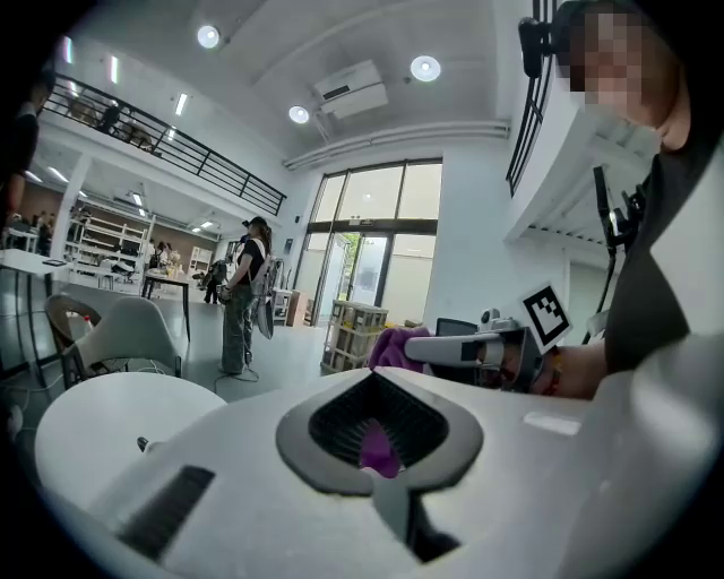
farther from camera: the point at [401, 257] or the point at [523, 258]?
The point at [401, 257] lies farther out.
Compute the depth of the point at [337, 144] in camera coordinates. Round it.
Approximately 3.9 m.
Estimate the distance from the camera to the point at [397, 187]. Round it.
I'd say 4.0 m.
Estimate, in the real 3D scene, the distance from the point at [337, 144] to the point at [523, 258]. Round it.
Around 5.2 m.
Please tell me the depth of the point at [403, 250] as seen from the camera. Round it.
It's about 3.8 m away.
Straight-line distance, the point at [367, 215] to the point at [401, 257]? Round it.
About 1.5 m.
